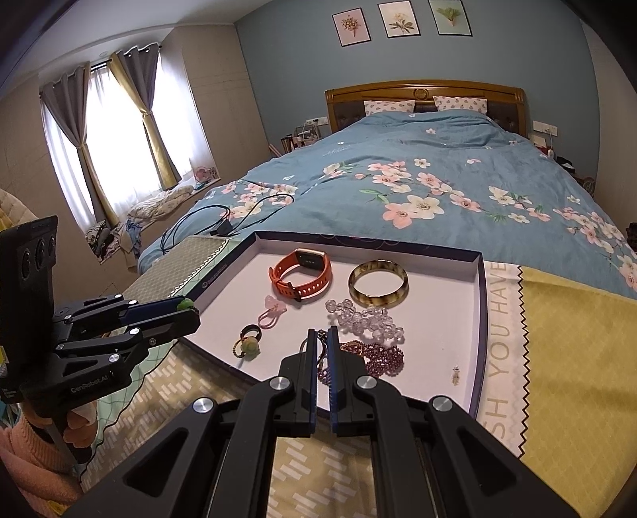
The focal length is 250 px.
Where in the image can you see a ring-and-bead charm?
(249, 344)

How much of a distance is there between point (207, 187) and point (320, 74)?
162.7cm

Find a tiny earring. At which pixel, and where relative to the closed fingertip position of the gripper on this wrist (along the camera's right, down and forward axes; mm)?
[455,375], offset (104, 40, 28)

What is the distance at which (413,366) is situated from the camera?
0.17 m

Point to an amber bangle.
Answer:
(378,283)

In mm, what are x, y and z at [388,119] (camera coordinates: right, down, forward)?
(517, -1173, 1517)

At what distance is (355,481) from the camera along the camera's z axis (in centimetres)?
11.6

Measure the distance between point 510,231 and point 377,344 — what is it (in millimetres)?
426

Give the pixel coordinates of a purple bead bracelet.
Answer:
(380, 356)

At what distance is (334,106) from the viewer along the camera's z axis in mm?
1928

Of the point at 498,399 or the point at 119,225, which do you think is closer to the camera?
the point at 498,399

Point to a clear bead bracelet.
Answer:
(366, 318)

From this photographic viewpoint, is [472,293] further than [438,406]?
Yes

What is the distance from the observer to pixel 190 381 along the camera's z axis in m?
0.20

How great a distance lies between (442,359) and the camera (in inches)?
6.74

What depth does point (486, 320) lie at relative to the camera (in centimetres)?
15.4

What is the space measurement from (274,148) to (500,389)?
10.203 feet

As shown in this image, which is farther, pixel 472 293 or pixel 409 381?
pixel 472 293

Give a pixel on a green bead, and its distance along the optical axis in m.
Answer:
[183, 305], 0.167 m

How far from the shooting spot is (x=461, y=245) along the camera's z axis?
38.0 cm

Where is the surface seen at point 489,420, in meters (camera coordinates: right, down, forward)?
(0.121, 0.103, 0.121)

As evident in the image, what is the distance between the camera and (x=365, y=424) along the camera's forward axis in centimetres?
6.5

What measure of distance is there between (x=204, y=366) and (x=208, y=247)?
264 millimetres
